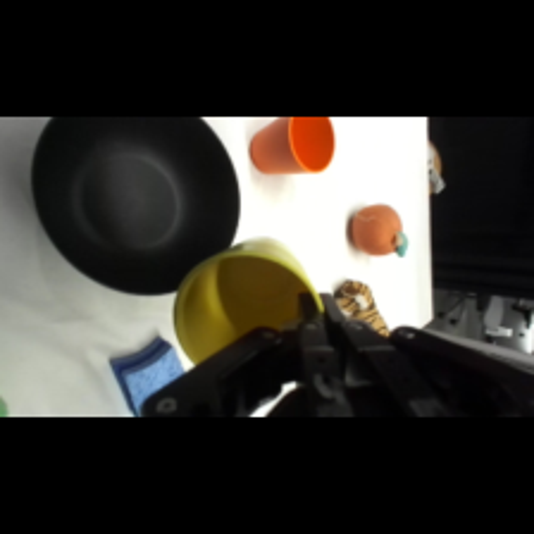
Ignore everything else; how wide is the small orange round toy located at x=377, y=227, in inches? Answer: That'd be about 3.4 inches.
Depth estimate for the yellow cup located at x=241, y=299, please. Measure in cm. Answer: Roughly 20.3 centimeters from the viewpoint.
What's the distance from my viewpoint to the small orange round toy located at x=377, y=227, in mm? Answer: I'd say 480 millimeters.
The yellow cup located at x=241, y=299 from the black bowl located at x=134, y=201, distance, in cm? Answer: Around 17.5 centimeters, point to point.
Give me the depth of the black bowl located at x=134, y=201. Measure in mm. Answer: 295 millimeters, roughly.
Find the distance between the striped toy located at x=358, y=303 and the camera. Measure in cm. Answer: 48.8 centimeters, roughly.
